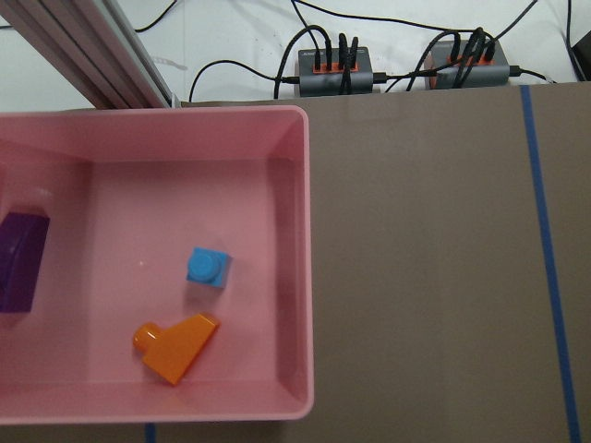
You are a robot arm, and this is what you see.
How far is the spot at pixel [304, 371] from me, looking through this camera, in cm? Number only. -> 32.7
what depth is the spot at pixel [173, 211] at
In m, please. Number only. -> 0.433
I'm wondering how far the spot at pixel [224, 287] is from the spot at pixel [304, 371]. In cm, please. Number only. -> 12.7
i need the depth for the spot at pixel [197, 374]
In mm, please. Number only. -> 403
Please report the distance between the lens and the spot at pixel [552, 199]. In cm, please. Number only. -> 43.7
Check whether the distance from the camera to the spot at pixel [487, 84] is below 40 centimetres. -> Nope
